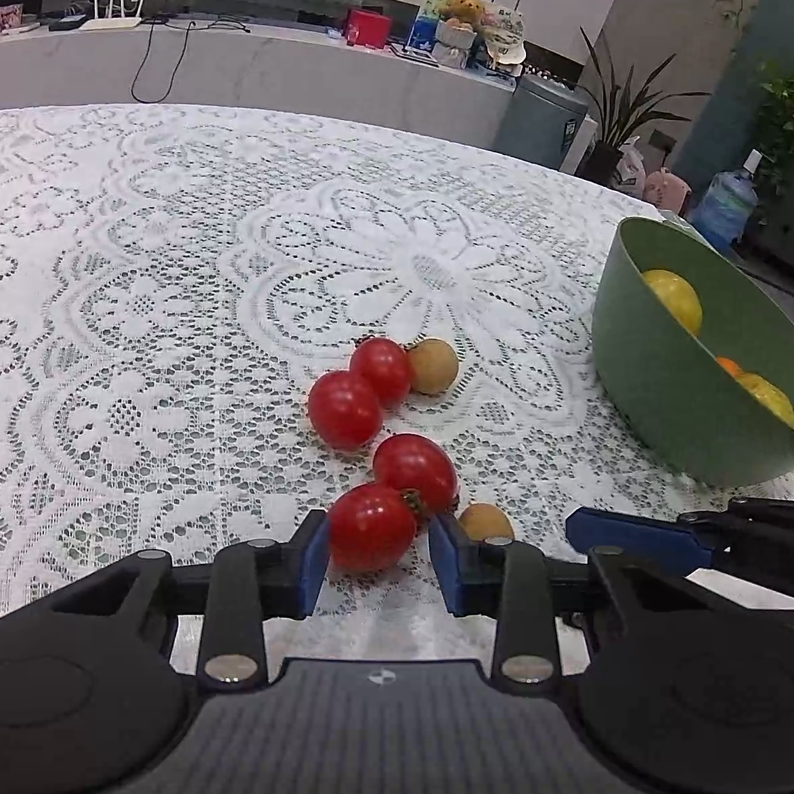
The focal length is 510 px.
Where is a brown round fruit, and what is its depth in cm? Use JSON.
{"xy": [432, 360], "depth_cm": 23.2}
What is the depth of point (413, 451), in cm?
18.6
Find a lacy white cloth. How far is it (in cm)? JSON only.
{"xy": [91, 317], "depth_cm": 22.0}
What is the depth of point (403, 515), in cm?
16.7
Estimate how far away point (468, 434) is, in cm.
23.8
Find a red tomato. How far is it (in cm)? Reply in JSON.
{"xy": [372, 524], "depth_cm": 16.2}
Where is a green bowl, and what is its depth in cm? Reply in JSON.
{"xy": [684, 405], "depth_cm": 21.7}
